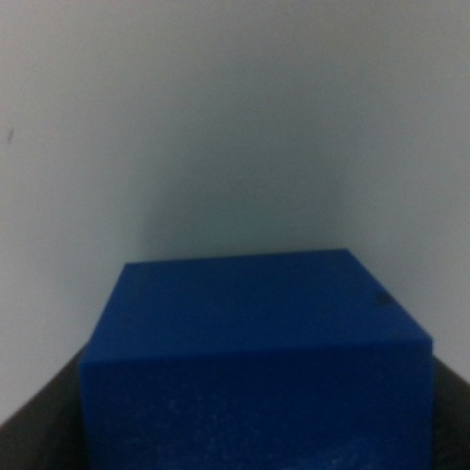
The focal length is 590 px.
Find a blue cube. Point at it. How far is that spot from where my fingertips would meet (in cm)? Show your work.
Where the fingertips would meet: pixel (254, 380), depth ~ 11.9 cm
Blue cube: pixel (257, 358), depth ~ 9.1 cm
Forward = object depth - fingertip depth = 9.1 - 11.9 = -2.8 cm
Right of the fingertips ~ 0.0 cm
Down from the fingertips ~ -1.0 cm
Distance = sqrt(forward**2 + right**2 + down**2) = sqrt((-2.8)**2 + 0.0**2 + (-1.0)**2) = 3.0 cm
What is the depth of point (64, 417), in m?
0.09
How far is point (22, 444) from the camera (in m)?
0.08
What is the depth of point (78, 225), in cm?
14.5
